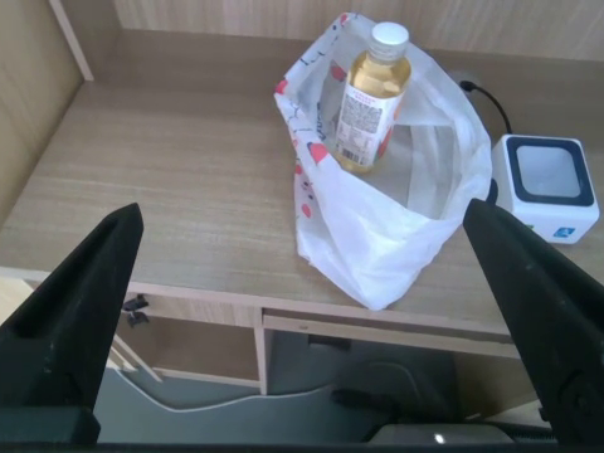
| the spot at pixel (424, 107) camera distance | 530 mm |
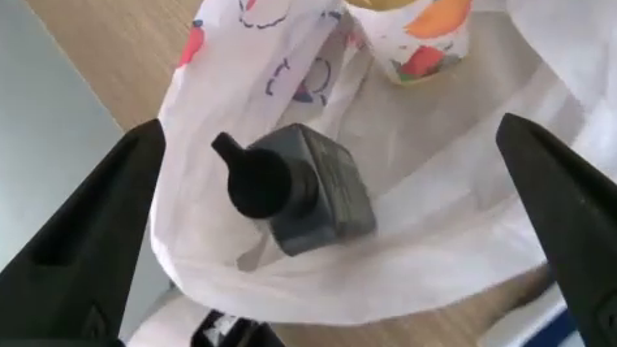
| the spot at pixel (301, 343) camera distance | 288 mm |
